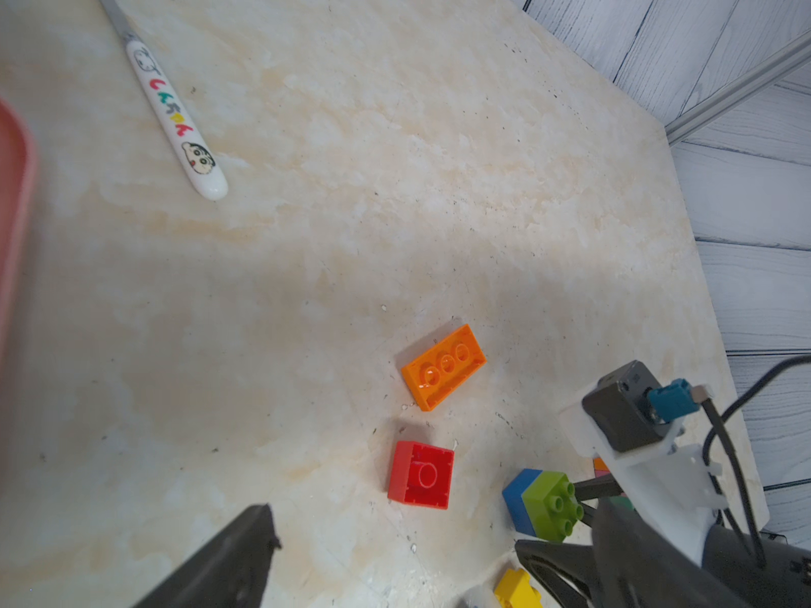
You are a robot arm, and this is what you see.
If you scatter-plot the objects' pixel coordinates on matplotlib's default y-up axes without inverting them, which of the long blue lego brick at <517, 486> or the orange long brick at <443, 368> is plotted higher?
the long blue lego brick
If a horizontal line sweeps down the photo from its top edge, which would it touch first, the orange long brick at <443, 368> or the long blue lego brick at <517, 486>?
the orange long brick
